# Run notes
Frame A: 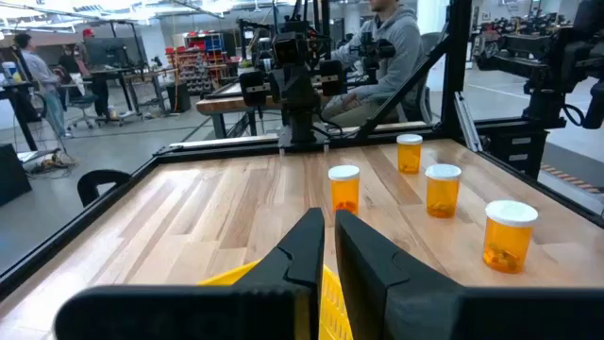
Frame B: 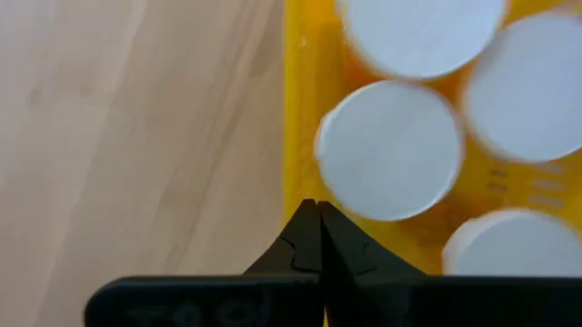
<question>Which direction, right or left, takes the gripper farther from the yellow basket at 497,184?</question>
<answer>left</answer>
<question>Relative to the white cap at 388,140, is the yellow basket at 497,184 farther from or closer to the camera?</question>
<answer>farther</answer>
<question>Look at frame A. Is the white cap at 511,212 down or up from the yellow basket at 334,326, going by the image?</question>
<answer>up</answer>
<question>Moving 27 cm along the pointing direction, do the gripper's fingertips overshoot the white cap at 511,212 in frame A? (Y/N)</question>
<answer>Y</answer>
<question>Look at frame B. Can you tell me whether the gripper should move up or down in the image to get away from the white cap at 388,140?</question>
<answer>down</answer>
